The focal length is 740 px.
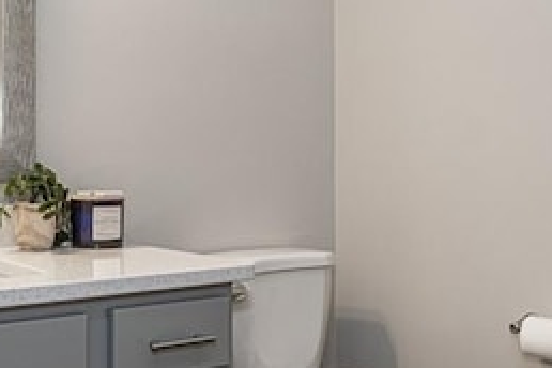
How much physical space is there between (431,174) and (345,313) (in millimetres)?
545

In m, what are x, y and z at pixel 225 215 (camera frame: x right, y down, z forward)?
(-0.15, 0.09, 2.14)

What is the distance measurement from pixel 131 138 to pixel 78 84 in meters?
0.21

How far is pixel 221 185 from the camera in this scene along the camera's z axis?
6.98ft

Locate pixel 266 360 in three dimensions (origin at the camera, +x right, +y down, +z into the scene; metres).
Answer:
(-0.03, 0.45, 1.90)

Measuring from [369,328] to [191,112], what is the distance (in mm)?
875

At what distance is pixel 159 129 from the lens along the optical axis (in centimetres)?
198

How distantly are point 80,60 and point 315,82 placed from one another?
32.6 inches

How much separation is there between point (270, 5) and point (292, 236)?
2.31 feet

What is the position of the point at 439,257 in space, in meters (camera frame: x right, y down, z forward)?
(0.44, 0.21, 2.15)

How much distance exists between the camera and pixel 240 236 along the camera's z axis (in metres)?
2.17

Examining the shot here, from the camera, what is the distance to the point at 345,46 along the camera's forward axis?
241 cm

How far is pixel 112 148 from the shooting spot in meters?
1.89

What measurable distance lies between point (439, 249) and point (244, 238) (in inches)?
21.2

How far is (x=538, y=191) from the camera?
194 cm

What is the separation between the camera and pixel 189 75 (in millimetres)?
2053

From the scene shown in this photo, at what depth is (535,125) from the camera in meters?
1.94

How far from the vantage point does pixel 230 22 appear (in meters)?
2.15
